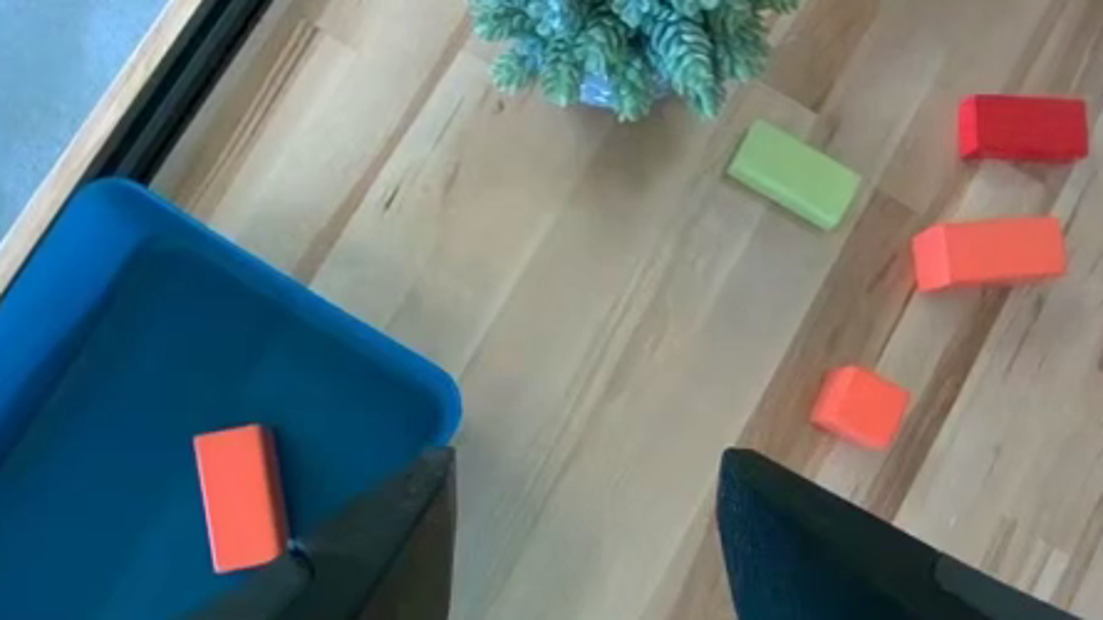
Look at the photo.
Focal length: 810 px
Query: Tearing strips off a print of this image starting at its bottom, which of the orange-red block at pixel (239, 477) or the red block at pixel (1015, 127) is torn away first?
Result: the orange-red block
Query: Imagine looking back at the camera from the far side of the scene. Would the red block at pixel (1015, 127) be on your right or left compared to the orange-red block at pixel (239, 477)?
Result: left
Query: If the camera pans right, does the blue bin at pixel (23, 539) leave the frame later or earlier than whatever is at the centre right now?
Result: earlier
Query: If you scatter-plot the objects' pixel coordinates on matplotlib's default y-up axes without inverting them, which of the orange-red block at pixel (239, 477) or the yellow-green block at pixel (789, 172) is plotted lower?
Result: the yellow-green block
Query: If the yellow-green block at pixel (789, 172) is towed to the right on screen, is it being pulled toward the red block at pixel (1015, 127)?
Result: yes
